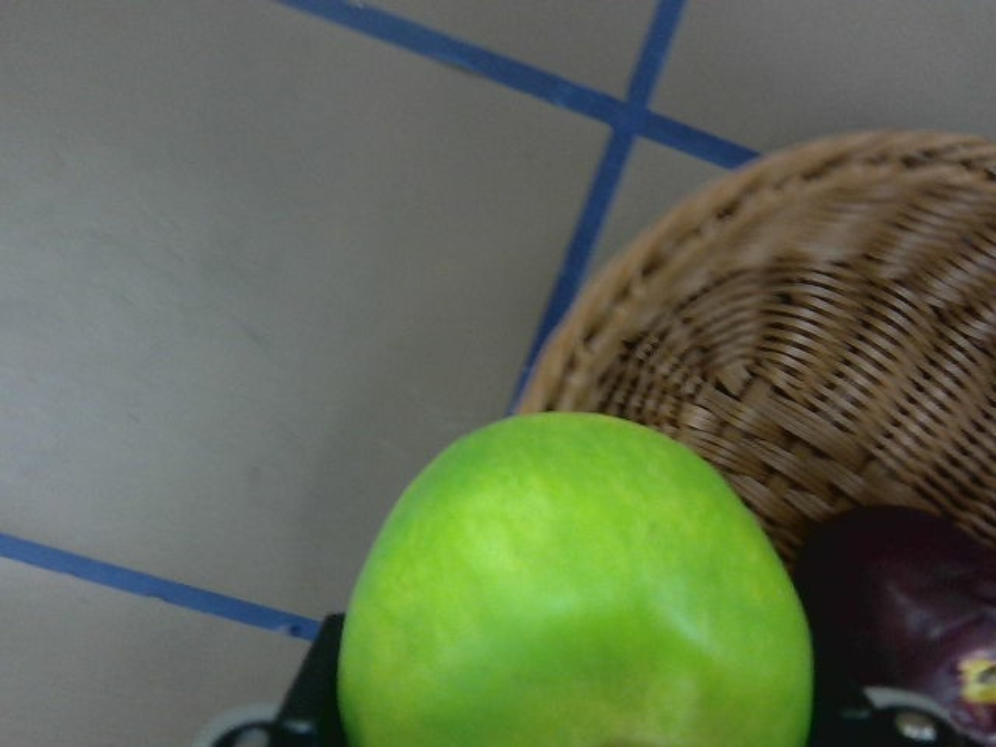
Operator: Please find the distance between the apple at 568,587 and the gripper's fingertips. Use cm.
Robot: About 3.0 cm straight-line.
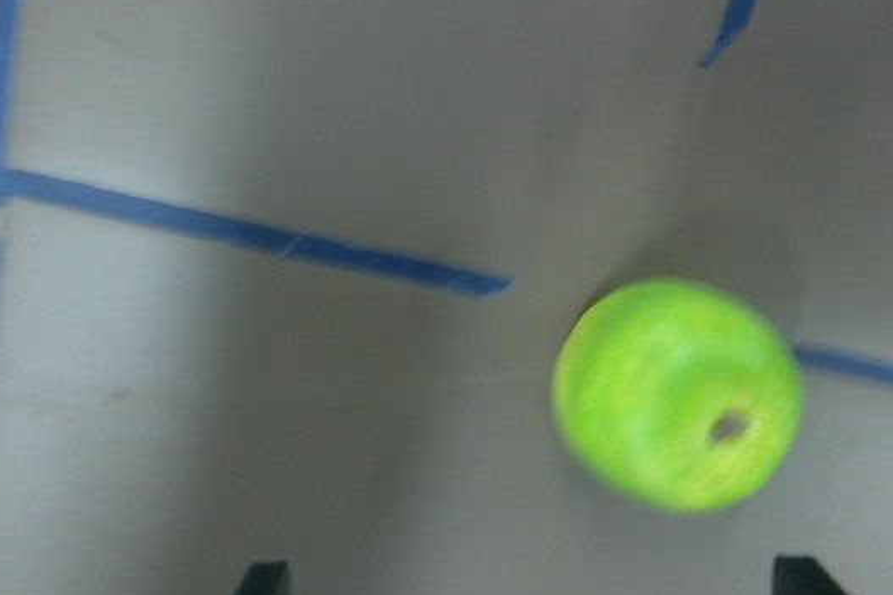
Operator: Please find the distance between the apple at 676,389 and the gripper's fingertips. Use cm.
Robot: About 12.6 cm straight-line.
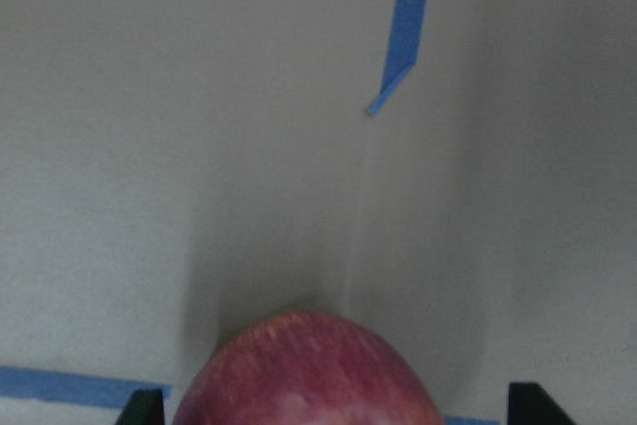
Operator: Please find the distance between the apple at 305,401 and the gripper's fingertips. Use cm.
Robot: About 3.0 cm straight-line.
